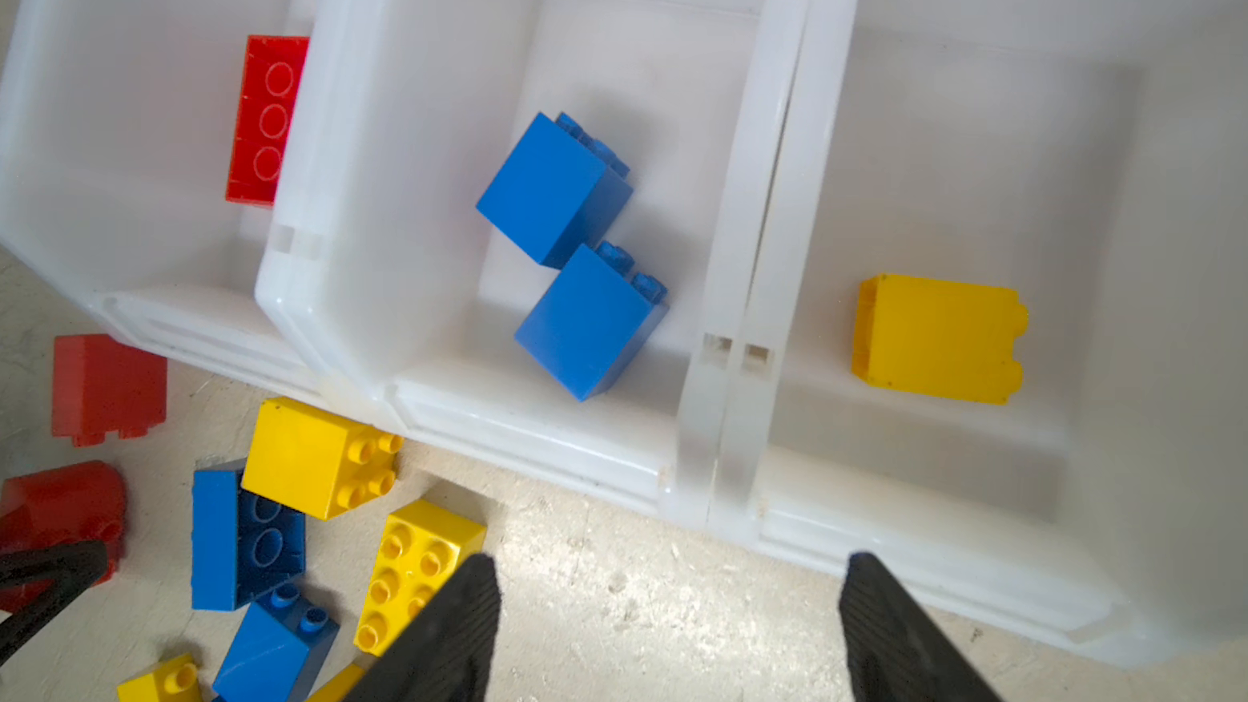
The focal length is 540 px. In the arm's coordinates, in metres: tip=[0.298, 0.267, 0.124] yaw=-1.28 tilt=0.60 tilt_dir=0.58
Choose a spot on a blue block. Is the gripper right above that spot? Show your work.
Blue block: pixel (559, 192)
Spot straight below the gripper: (703, 502)
Gap right in the picture ≈ -0.049 m
Gap up in the picture ≈ 0.087 m
Picture right, in the arm's axes = (cos(yaw), sin(yaw)) = (cos(-1.28), sin(-1.28)) = (0.287, -0.958)
Picture up, in the arm's axes = (-sin(yaw), cos(yaw)) = (0.958, 0.287)
Move = gap right × picture right + gap up × picture up = -0.049 × (0.287, -0.958) + 0.087 × (0.958, 0.287) = (0.069, 0.072) m
Goal = tip + move = (0.298, 0.267) + (0.069, 0.072) = (0.367, 0.339) m
Distance to move = √(0.069² + 0.072²) = 0.100 m
Lined up (within 0.02 m)? 0.100 ≥ 0.02, so no
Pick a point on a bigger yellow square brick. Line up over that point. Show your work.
Bigger yellow square brick: pixel (159, 699)
Spot straight below the gripper: (703, 502)
Gap right in the picture ≈ -0.230 m
Gap up in the picture ≈ -0.095 m
Picture right, in the arm's axes = (cos(yaw), sin(yaw)) = (cos(-1.28), sin(-1.28)) = (0.287, -0.958)
Picture up, in the arm's axes = (-sin(yaw), cos(yaw)) = (0.958, 0.287)
Move = gap right × picture right + gap up × picture up = -0.230 × (0.287, -0.958) + (-0.095) × (0.958, 0.287) = (-0.157, 0.193) m
Goal = tip + move = (0.298, 0.267) + (-0.157, 0.193) = (0.141, 0.460) m
Distance to move = √((-0.157)² + 0.193²) = 0.249 m
Lined up before moving (within 0.02 m)? 0.249 ≥ 0.02, so no
